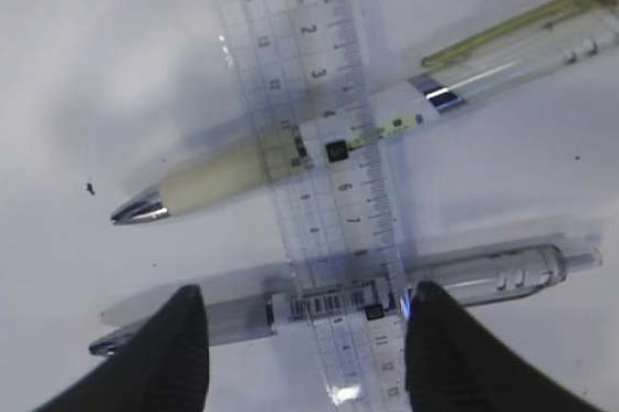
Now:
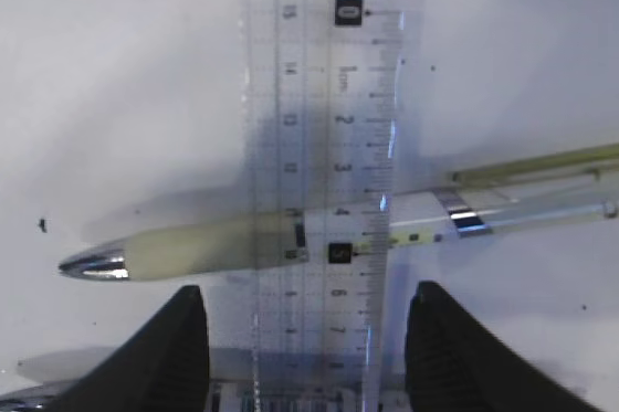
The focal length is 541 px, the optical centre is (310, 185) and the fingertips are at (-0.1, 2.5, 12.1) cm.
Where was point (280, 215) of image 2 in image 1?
[277, 129]
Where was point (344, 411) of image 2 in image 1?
[379, 293]
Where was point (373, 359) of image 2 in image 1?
[390, 241]
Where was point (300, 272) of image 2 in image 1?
[308, 176]
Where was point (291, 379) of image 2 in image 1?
[325, 272]
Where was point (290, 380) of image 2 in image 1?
[324, 273]
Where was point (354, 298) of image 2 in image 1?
[360, 189]
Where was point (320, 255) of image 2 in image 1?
[320, 157]
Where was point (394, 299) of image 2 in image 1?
[396, 183]
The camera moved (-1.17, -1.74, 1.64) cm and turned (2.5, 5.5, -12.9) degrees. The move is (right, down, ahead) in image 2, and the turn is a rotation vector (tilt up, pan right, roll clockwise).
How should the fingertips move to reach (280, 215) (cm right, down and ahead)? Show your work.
In image 1: (277, 129)
Lens distortion: small
Corrected for the turn = (277, 129) rotated by (-2.5, -5.5, 12.9) degrees = (236, 140)
Parallax in y = 140 − 215 = -75 px
Pixels from centre = 140 − 185 = -45 px
Depth = (focal length × move down − pixels from centre × move ahead) ÷ parallax = (541 × (-1.74) − (-45) × 1.64) ÷ (-75) = (-941.34 − (-73.8)) ÷ (-75) = -867.54 ÷ (-75) = 11.6 cm
Right of the camera = (x − centre x) × depth ÷ focal length = (280 − 310) × 11.6 ÷ 541 = -0.6 cm
Down from the camera = (y − centre y) × depth ÷ focal length = (215 − 185) × 11.6 ÷ 541 = 0.6 cm
Offset = (right, down, depth) − fingertips = (-0.6, 0.6, 11.6) − (-0.1, 2.5, 12.1) = (-0.5, -1.9, -0.5) cm
Between the fingers? no
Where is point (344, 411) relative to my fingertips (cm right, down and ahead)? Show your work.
In image 1: (379, 293)
Lens distortion: small
Corrected for the turn = (379, 293) rotated by (-2.5, -5.5, 12.9) degrees = (299, 324)
Parallax in y = 324 − 411 = -87 px
Pixels from centre = 324 − 185 = 139 px
Depth = (focal length × move down − pixels from centre × move ahead) ÷ parallax = (541 × (-1.74) − 139 × 1.64) ÷ (-87) = (-941.34 − 227.96) ÷ (-87) = -1169.3 ÷ (-87) = 13.4 cm
Right of the camera = (x − centre x) × depth ÷ focal length = (344 − 310) × 13.4 ÷ 541 = 0.8 cm
Down from the camera = (y − centre y) × depth ÷ focal length = (411 − 185) × 13.4 ÷ 541 = 5.6 cm
Offset = (right, down, depth) − fingertips = (0.8, 5.6, 13.4) − (-0.1, 2.5, 12.1) = (0.9, 3.1, 1.3) cm
Between the fingers? no
